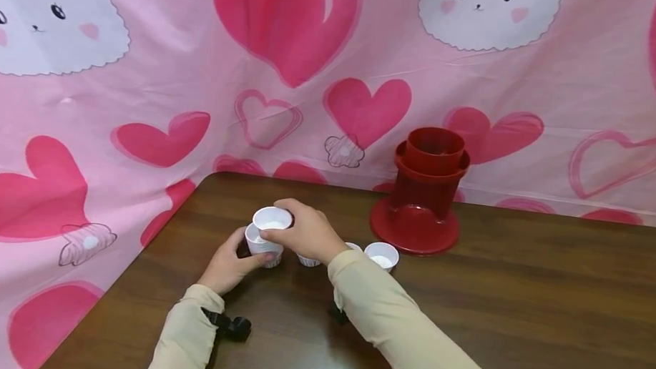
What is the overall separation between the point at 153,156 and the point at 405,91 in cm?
45.0

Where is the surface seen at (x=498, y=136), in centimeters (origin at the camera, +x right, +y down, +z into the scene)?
(28.8, -9.0, 56.1)

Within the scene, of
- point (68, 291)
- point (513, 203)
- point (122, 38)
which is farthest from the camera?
point (513, 203)

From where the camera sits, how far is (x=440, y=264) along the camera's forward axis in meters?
0.587

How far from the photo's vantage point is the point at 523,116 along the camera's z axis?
20.76 inches

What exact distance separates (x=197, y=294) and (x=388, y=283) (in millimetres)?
270

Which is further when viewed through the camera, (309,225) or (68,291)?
(68,291)

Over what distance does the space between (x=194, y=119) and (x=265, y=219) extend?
0.773 feet

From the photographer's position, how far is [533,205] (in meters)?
0.661

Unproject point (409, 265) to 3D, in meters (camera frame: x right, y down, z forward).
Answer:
(0.144, 0.158, 0.586)

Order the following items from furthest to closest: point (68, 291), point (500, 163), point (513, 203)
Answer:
point (513, 203)
point (500, 163)
point (68, 291)

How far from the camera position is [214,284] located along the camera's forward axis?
19.10 inches

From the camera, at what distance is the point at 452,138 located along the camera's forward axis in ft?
1.694

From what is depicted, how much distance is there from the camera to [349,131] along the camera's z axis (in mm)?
636

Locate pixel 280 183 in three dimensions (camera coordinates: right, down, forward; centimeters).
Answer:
(-11.4, -0.4, 78.8)

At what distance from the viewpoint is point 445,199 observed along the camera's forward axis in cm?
60.3

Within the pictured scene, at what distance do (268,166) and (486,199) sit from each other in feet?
1.548

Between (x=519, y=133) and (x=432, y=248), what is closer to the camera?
(x=519, y=133)

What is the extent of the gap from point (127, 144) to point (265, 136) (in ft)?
0.817

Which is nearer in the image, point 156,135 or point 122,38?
point 122,38

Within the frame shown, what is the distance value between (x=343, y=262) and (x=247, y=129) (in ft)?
1.328

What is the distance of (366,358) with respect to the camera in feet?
1.482

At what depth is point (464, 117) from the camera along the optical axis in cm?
54.6
